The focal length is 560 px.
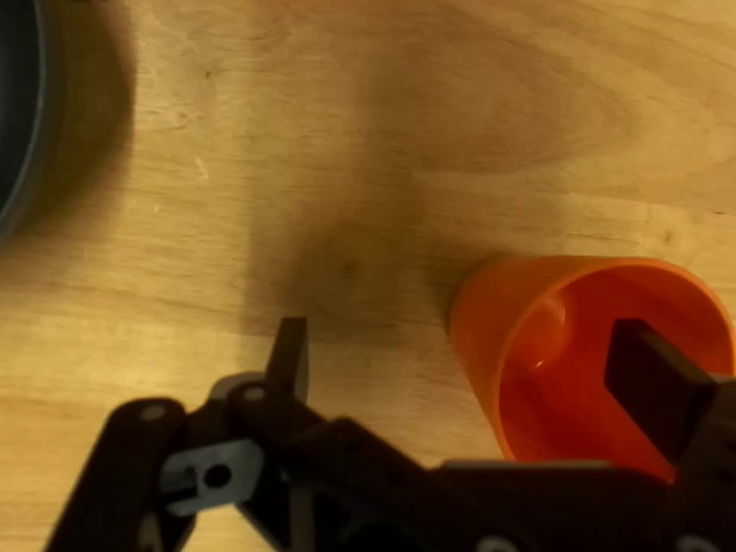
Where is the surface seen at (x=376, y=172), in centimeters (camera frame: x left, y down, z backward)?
(-0.4, -4.3, -23.4)

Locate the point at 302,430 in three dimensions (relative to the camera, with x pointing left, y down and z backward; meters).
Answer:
(0.011, 0.027, -0.097)

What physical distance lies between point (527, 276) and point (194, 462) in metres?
0.133

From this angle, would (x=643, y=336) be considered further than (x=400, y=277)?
No

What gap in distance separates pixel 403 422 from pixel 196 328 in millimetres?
102

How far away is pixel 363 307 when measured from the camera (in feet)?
0.801

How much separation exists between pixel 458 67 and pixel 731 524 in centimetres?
19.6

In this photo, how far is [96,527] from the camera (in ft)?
0.260

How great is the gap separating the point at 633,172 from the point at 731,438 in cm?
18.0

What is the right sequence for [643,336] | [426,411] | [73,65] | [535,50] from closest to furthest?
[643,336], [73,65], [535,50], [426,411]

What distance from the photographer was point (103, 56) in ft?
0.693

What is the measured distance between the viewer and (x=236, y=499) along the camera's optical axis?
0.378ft

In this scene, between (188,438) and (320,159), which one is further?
(320,159)

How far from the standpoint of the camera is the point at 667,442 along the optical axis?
0.133 metres

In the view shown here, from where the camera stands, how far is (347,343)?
246mm

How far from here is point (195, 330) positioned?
236mm

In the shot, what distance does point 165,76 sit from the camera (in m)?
0.216

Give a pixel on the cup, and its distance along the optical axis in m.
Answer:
[488,315], 0.202 m
